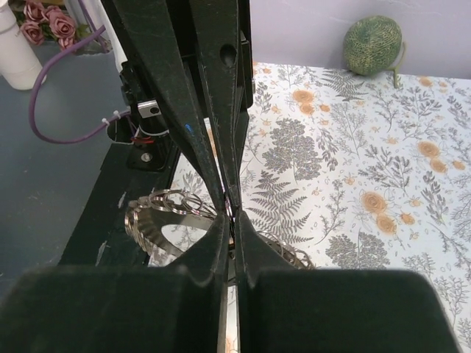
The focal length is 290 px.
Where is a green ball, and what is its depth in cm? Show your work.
Position in the image: (373, 40)
Edges: (372, 16), (372, 74)
Size in the image = 74 - 16 = 58 px
Real size ~ 11.7 cm
Depth = focal length * real size / size in the image = 290 * 11.7 / 58 = 58.5 cm
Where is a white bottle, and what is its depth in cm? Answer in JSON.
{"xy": [20, 65], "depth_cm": 59.2}
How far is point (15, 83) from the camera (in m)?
0.616
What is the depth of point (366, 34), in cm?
59.3
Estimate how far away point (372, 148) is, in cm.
54.0
